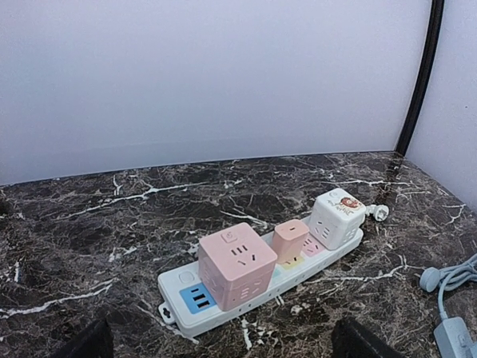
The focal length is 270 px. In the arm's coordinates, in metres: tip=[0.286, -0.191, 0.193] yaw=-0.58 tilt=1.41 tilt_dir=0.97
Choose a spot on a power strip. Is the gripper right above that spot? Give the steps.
Power strip: at (188, 307)
Spot straight below the gripper: below the picture
Error right in the picture ≈ -0.024 m
Error up in the picture ≈ 0.111 m
Picture right, in the arm's axes = (cos(yaw), sin(yaw)) = (cos(-0.58), sin(-0.58)) = (0.836, -0.548)
Picture up, in the arm's axes = (-sin(yaw), cos(yaw)) = (0.548, 0.836)
Move = error right · picture right + error up · picture up = -0.024 · (0.836, -0.548) + 0.111 · (0.548, 0.836) = (0.041, 0.106) m
New position = tip + move = (0.286, -0.191) + (0.041, 0.106) = (0.327, -0.085) m
Distance to move = √(0.041² + 0.106²) = 0.114 m
Lined up (within 0.02 m)? 0.114 ≥ 0.02, so no
